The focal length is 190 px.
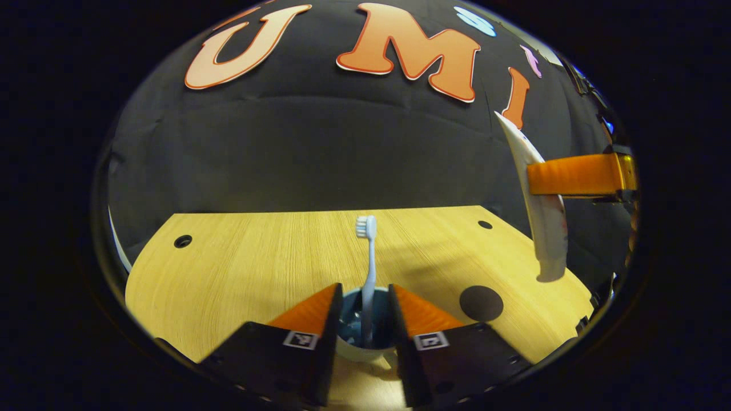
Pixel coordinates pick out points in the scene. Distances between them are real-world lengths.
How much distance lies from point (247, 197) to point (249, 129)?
19.0 centimetres

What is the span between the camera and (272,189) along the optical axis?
0.40m

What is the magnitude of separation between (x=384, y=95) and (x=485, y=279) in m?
0.51

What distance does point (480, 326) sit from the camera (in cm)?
5.9

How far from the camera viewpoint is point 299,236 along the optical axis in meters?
0.38

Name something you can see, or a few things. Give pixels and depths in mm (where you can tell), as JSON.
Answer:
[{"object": "white toothbrush", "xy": [369, 268]}, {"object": "dark round coaster", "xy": [481, 303], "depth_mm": 240}, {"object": "pale cup", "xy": [365, 337], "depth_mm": 104}]

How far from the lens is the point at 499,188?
642mm

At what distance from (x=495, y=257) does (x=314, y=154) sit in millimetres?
529

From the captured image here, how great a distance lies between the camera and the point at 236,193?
0.38 meters

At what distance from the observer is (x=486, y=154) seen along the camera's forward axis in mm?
512

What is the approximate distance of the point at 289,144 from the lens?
0.35 metres

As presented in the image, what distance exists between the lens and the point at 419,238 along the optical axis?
41.7 centimetres

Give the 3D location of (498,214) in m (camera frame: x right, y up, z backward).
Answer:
(0.682, -0.036, -0.749)

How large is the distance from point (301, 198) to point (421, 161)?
1.103 feet

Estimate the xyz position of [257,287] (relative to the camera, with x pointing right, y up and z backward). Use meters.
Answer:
(-0.175, -0.146, -0.235)

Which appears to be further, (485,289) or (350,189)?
(350,189)

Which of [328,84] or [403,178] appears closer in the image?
[328,84]

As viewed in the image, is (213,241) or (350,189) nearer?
(213,241)
